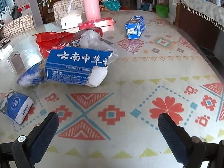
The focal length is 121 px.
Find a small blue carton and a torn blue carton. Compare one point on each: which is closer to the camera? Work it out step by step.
Small blue carton: at (135, 27), depth ~ 29.9 cm
Torn blue carton: at (77, 66), depth ~ 17.8 cm
Depths: 17.8 < 29.9
Answer: torn blue carton
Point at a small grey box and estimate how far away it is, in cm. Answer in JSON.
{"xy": [16, 61], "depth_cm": 26.7}
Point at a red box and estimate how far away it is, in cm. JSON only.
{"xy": [101, 22], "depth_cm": 43.0}
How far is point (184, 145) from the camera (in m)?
0.057
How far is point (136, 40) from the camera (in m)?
0.326
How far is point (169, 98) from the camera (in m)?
0.172
